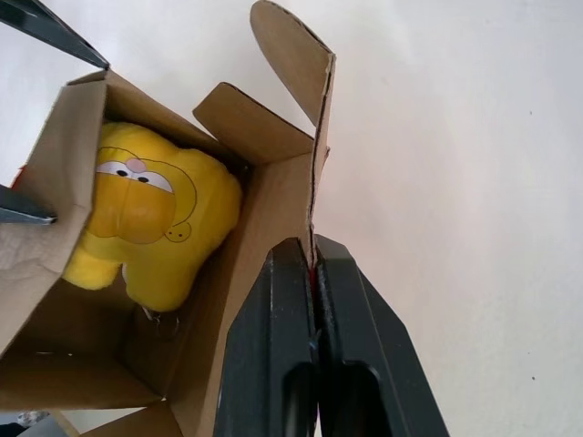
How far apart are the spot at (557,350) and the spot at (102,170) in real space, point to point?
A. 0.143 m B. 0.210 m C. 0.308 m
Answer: B
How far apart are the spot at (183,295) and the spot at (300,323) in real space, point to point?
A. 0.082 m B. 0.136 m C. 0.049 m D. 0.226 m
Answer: B
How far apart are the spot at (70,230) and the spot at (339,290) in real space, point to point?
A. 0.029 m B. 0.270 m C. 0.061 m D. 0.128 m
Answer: D
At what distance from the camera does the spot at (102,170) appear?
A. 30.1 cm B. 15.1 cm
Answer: B
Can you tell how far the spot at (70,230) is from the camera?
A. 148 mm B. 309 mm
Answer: A
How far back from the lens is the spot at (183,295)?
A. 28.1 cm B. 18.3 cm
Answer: B
